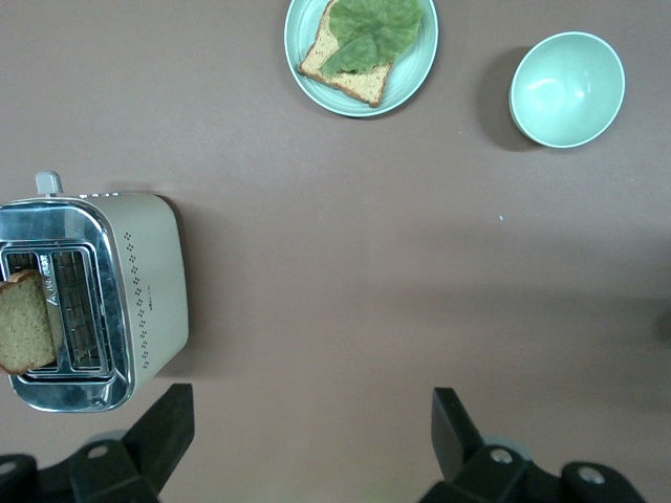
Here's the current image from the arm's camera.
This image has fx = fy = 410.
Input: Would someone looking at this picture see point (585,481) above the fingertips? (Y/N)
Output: N
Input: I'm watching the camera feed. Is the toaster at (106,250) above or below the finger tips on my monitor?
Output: above
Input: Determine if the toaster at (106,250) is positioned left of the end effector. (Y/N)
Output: Y
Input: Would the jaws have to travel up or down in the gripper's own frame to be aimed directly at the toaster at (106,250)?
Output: up
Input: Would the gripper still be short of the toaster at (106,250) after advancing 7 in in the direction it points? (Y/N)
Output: Y
